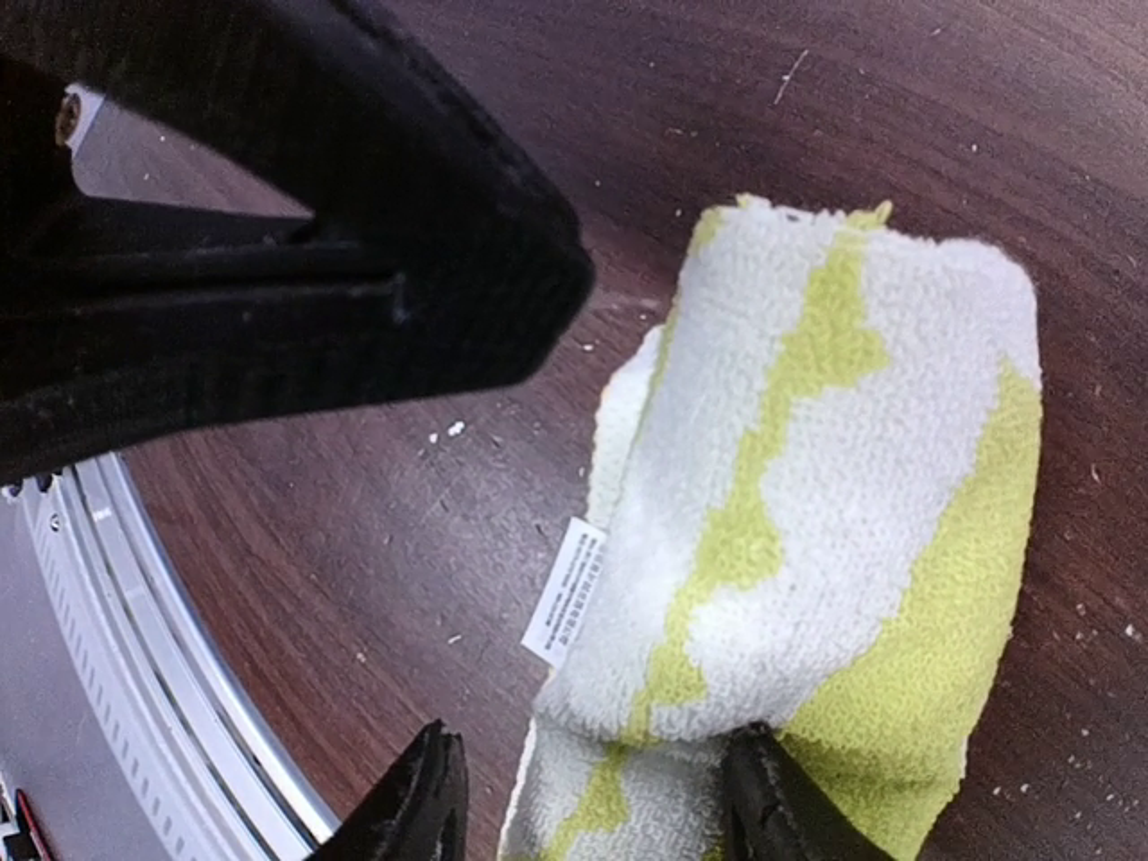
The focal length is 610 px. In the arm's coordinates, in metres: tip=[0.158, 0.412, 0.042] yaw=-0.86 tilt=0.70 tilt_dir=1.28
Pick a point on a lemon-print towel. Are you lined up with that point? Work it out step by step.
Lemon-print towel: at (815, 476)
Where the gripper would land if lowered straight down: (592, 752)
Offset right in the picture ≈ 0.038 m
Offset up in the picture ≈ 0.044 m
Picture right, in the arm's axes = (cos(yaw), sin(yaw)) = (cos(-0.86), sin(-0.86)) = (0.652, -0.758)
Picture up, in the arm's axes = (-sin(yaw), cos(yaw)) = (0.758, 0.652)
Move = offset right × picture right + offset up × picture up = 0.038 × (0.652, -0.758) + 0.044 × (0.758, 0.652) = (0.058, 0.000) m
Target = tip + move = (0.158, 0.412) + (0.058, 0.000) = (0.216, 0.412) m
Length of the move = √(0.058² + 0.000²) = 0.058 m
Lined up (within 0.02 m)? 0.058 ≥ 0.02, so no
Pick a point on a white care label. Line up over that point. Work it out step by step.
White care label: at (556, 623)
Where the gripper would land if lowered straight down: (592, 752)
Offset right in the picture ≈ -0.021 m
Offset up in the picture ≈ 0.017 m
Picture right, in the arm's axes = (cos(yaw), sin(yaw)) = (cos(-0.86), sin(-0.86)) = (0.652, -0.758)
Picture up, in the arm's axes = (-sin(yaw), cos(yaw)) = (0.758, 0.652)
Move = offset right × picture right + offset up × picture up = -0.021 × (0.652, -0.758) + 0.017 × (0.758, 0.652) = (-0.001, 0.027) m
Target = tip + move = (0.158, 0.412) + (-0.001, 0.027) = (0.157, 0.439) m
Length of the move = √((-0.001)² + 0.027²) = 0.027 m
Already lined up (within 0.02 m)? 0.027 ≥ 0.02, so no
